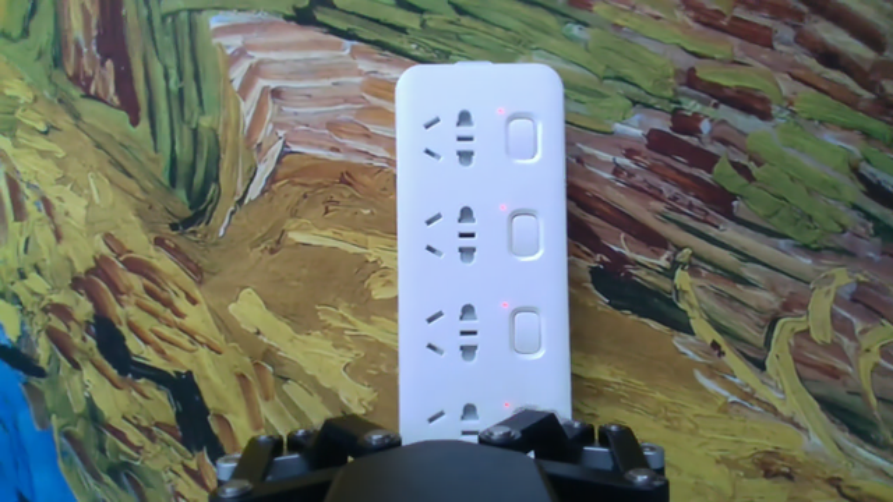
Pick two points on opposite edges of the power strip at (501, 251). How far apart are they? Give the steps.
True size ≈ 7.2 cm
Edges: (398, 253), (565, 251)
Apparent size = √((565 - 398)² + (253 - 251)²) = 167 px
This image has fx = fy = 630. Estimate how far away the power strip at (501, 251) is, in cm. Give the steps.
Distance = focal length · true size / apparent size = 630 · 7.2 / 167 = 27.2 cm
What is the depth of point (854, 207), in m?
0.302
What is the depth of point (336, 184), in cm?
29.9
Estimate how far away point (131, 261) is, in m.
0.295
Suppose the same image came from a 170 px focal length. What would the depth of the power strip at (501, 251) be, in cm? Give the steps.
Distance = focal length · true size / apparent size = 170 · 7.2 / 167 = 7.3 cm
